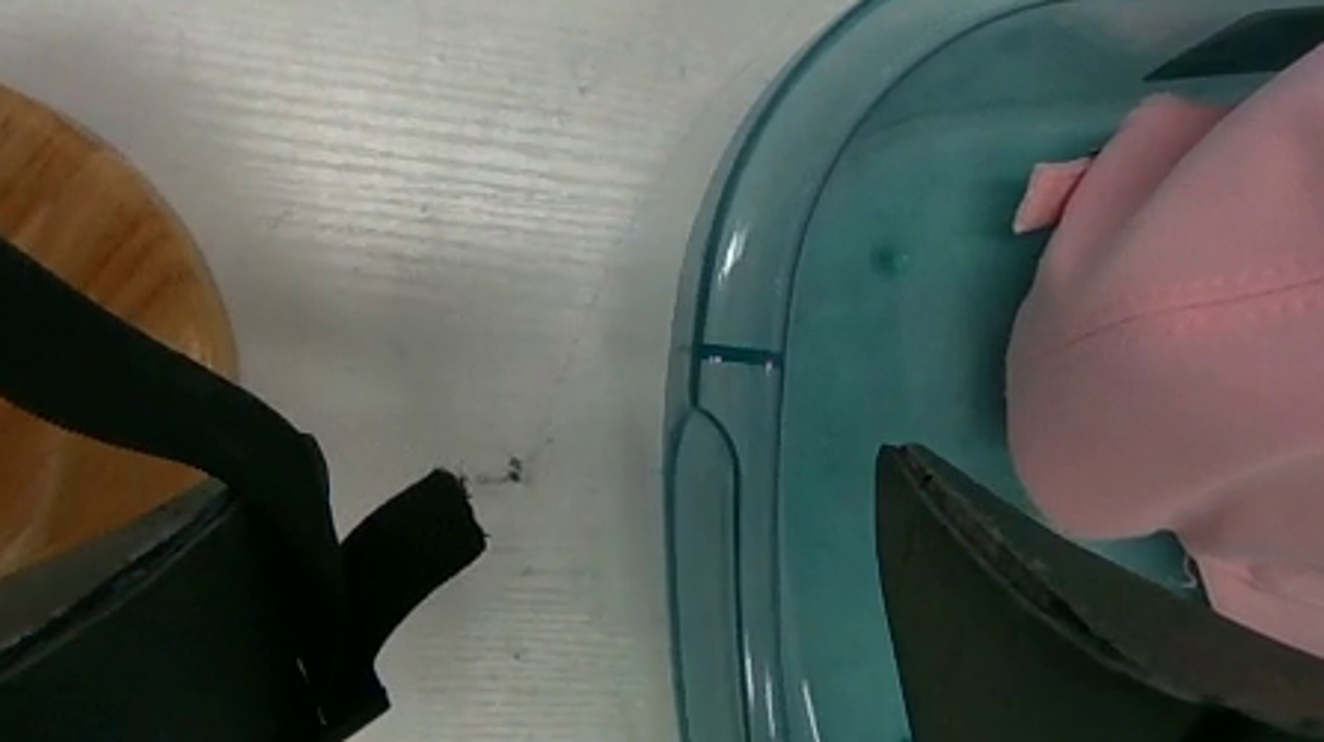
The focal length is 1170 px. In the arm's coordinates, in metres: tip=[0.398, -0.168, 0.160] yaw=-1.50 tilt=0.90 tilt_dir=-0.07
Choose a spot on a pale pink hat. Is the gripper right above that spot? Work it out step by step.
Pale pink hat: pixel (1307, 336)
Spot straight below the gripper: (535, 399)
Gap right in the image ~ 0.129 m
Gap up in the image ~ 0.016 m
Image right, in the arm's axes = (cos(yaw), sin(yaw)) = (cos(-1.50), sin(-1.50)) = (0.071, -0.997)
Image up, in the arm's axes = (-sin(yaw), cos(yaw)) = (0.997, 0.071)
Move = gap right * image right + gap up * image up = 0.129 * (0.071, -0.997) + 0.016 * (0.997, 0.071) = (0.025, -0.127) m
New position = tip + move = (0.398, -0.168) + (0.025, -0.127) = (0.423, -0.295) m
Length of the move = sqrt(0.025**2 + (-0.127)**2) = 0.129 m
Lined up (within 0.02 m)? 0.129 >= 0.02, so no
